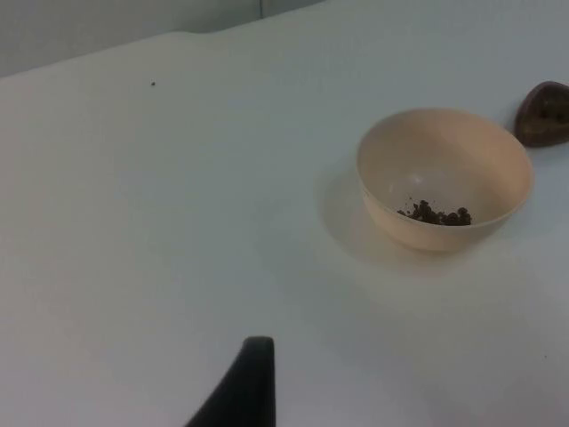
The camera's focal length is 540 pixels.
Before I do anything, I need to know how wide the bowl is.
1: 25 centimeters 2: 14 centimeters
2
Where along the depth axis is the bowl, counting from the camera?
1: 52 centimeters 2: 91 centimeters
1
